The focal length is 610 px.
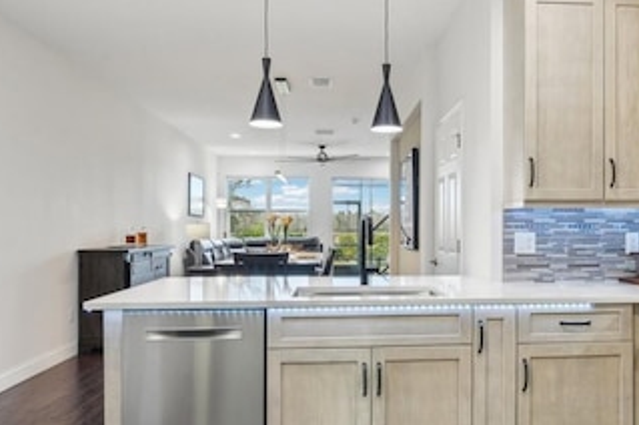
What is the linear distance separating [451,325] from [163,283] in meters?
1.48

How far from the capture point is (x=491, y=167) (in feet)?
10.6

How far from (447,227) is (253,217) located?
913 centimetres

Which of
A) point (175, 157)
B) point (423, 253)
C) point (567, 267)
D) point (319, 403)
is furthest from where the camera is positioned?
point (175, 157)

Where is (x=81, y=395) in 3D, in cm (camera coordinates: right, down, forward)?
(-162, 127, 428)

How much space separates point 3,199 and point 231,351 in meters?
2.81

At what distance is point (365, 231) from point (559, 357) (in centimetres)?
112

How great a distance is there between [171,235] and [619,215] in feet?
23.4

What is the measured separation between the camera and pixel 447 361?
2.56 m

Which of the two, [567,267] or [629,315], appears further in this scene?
[567,267]

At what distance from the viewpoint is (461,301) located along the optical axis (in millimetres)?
2541

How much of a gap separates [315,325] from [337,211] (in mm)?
10416

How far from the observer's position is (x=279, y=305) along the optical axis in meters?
2.53

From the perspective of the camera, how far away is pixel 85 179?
19.7 ft

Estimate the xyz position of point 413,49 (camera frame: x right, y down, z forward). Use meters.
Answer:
(0.79, -1.34, 5.09)

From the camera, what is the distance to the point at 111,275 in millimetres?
5677

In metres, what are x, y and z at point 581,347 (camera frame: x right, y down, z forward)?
(1.15, 0.59, 2.56)

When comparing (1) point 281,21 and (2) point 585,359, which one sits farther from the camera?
(1) point 281,21

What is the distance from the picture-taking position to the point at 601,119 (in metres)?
2.88

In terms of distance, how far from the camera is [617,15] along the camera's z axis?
2910 mm

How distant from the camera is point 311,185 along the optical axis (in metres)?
13.0

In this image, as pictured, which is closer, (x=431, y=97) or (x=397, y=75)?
(x=431, y=97)

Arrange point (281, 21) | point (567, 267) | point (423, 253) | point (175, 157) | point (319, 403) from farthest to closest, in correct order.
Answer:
1. point (175, 157)
2. point (423, 253)
3. point (281, 21)
4. point (567, 267)
5. point (319, 403)
